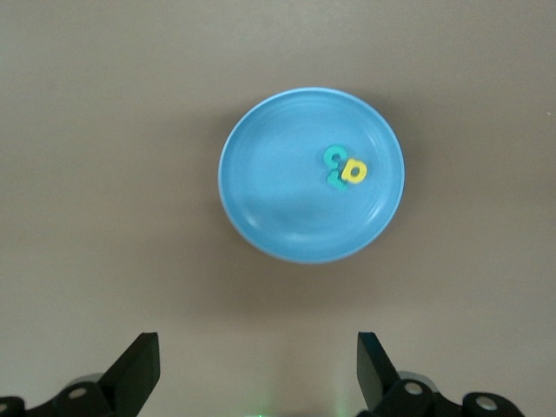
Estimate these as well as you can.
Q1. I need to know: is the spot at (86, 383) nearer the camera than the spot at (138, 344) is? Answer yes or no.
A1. yes

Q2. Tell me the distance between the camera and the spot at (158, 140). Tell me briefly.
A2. 37.0 centimetres, roughly.

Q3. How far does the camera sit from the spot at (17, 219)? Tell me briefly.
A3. Around 42.1 centimetres.

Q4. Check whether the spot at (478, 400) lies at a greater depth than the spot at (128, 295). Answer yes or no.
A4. no

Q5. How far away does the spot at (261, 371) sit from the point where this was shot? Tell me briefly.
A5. Roughly 52.1 centimetres.

